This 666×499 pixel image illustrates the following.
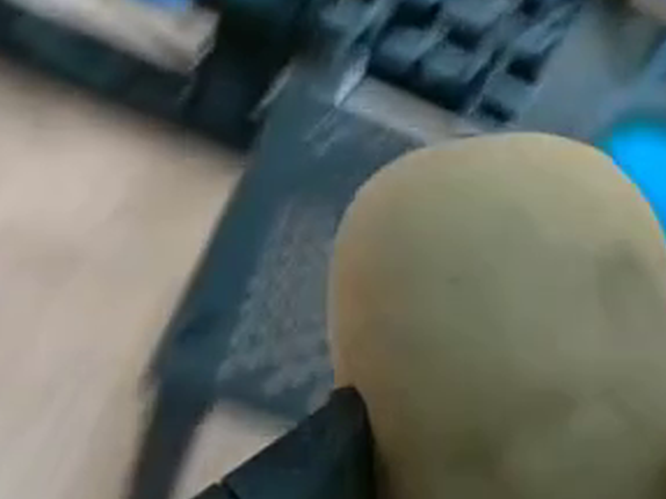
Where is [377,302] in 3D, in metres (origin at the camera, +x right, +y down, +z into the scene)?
(0.006, 0.007, 0.093)

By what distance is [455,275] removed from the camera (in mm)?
89

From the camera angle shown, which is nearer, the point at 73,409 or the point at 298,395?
the point at 298,395

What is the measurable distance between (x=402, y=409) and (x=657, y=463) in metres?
0.032

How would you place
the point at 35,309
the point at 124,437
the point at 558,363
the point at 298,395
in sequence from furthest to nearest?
the point at 35,309, the point at 124,437, the point at 298,395, the point at 558,363

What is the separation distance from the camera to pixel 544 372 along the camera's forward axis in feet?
0.279

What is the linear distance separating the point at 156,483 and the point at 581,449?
8.94 inches

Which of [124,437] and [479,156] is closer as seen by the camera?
[479,156]

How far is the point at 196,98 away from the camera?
55.3cm

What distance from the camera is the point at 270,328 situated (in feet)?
0.881

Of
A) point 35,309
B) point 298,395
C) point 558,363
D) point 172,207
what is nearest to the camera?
point 558,363

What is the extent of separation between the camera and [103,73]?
0.555m

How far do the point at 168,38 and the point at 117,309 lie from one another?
0.307 meters

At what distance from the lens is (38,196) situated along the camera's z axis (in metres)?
0.476

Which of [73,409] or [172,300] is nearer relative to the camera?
[73,409]

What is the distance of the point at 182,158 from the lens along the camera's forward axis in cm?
55.0

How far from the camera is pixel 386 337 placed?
0.092 m

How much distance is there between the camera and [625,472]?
84mm

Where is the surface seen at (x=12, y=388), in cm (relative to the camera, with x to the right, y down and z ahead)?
(-14.9, 6.6, 37.6)

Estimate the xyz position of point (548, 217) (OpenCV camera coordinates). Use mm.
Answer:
(27, -4, 90)

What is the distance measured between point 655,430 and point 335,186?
0.267 m

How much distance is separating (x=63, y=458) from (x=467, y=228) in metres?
0.315

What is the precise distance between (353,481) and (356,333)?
0.019 m
